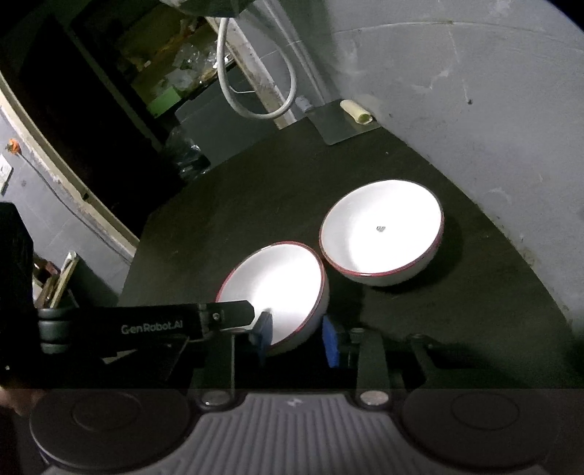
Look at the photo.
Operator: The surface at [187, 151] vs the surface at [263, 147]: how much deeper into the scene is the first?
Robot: Approx. 112.8cm.
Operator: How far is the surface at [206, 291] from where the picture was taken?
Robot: Approx. 27.5cm.
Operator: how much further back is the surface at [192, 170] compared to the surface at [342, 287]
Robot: Approx. 139.3cm.
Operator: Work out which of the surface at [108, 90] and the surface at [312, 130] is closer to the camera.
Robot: The surface at [312, 130].
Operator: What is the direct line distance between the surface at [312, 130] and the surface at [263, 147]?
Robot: Approx. 10.0cm.
